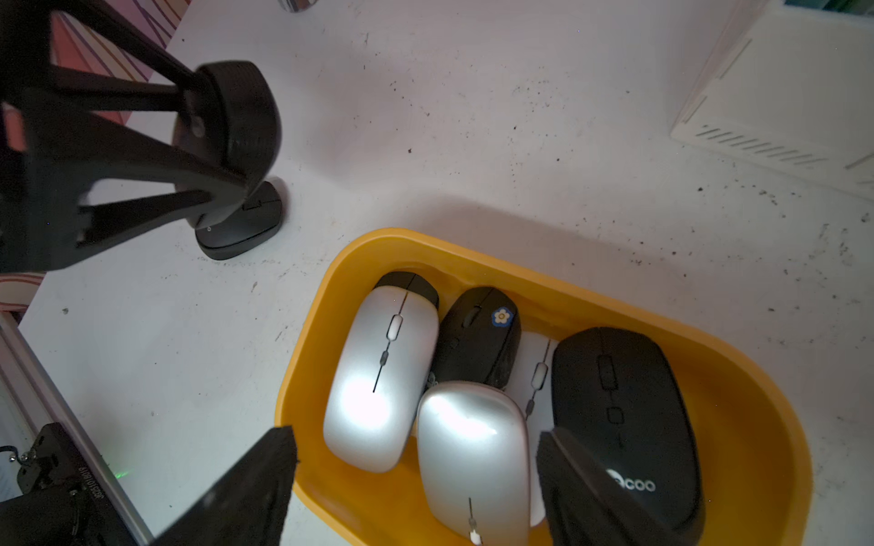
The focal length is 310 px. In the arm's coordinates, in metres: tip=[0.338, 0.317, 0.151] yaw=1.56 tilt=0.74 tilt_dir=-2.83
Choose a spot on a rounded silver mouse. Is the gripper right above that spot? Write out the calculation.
Rounded silver mouse: at (473, 448)
Spot straight below the gripper: (462, 407)
Error right in the image ≈ 0.005 m
Error up in the image ≈ -0.019 m
Image right, in the arm's axes = (cos(yaw), sin(yaw)) = (cos(1.56), sin(1.56)) = (0.011, 1.000)
Image up, in the arm's axes = (-sin(yaw), cos(yaw)) = (-1.000, 0.011)
Move = error right × image right + error up × image up = 0.005 × (0.011, 1.000) + (-0.019) × (-1.000, 0.011) = (0.019, 0.005) m
New position = tip + move = (0.338, 0.317) + (0.019, 0.005) = (0.357, 0.322) m
Distance to move = √(0.019² + 0.005²) = 0.01965 m
Lined up (within 0.02 m)? 0.01965 < 0.02, so yes
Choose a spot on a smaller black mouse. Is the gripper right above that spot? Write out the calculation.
Smaller black mouse: at (477, 339)
Spot straight below the gripper: (462, 407)
Error right in the image ≈ 0.007 m
Error up in the image ≈ 0.034 m
Image right, in the arm's axes = (cos(yaw), sin(yaw)) = (cos(1.56), sin(1.56)) = (0.011, 1.000)
Image up, in the arm's axes = (-sin(yaw), cos(yaw)) = (-1.000, 0.011)
Move = error right × image right + error up × image up = 0.007 × (0.011, 1.000) + 0.034 × (-1.000, 0.011) = (-0.034, 0.007) m
New position = tip + move = (0.338, 0.317) + (-0.034, 0.007) = (0.304, 0.324) m
Distance to move = √((-0.034)² + 0.007²) = 0.035 m
Lined up (within 0.02 m)? 0.035 ≥ 0.02, so no
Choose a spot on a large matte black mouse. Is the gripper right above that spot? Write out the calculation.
Large matte black mouse: at (623, 411)
Spot straight below the gripper: (462, 407)
Error right in the image ≈ 0.078 m
Error up in the image ≈ 0.001 m
Image right, in the arm's axes = (cos(yaw), sin(yaw)) = (cos(1.56), sin(1.56)) = (0.011, 1.000)
Image up, in the arm's axes = (-sin(yaw), cos(yaw)) = (-1.000, 0.011)
Move = error right × image right + error up × image up = 0.078 × (0.011, 1.000) + 0.001 × (-1.000, 0.011) = (0.000, 0.078) m
New position = tip + move = (0.338, 0.317) + (0.000, 0.078) = (0.338, 0.395) m
Distance to move = √(0.000² + 0.078²) = 0.078 m
Lined up (within 0.02 m)? 0.078 ≥ 0.02, so no
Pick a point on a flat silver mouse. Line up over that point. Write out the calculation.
Flat silver mouse: at (383, 378)
Spot straight below the gripper: (462, 407)
Error right in the image ≈ -0.049 m
Error up in the image ≈ 0.011 m
Image right, in the arm's axes = (cos(yaw), sin(yaw)) = (cos(1.56), sin(1.56)) = (0.011, 1.000)
Image up, in the arm's axes = (-sin(yaw), cos(yaw)) = (-1.000, 0.011)
Move = error right × image right + error up × image up = -0.049 × (0.011, 1.000) + 0.011 × (-1.000, 0.011) = (-0.012, -0.049) m
New position = tip + move = (0.338, 0.317) + (-0.012, -0.049) = (0.326, 0.268) m
Distance to move = √((-0.012)² + (-0.049)²) = 0.050 m
Already lined up (within 0.02 m)? 0.050 ≥ 0.02, so no
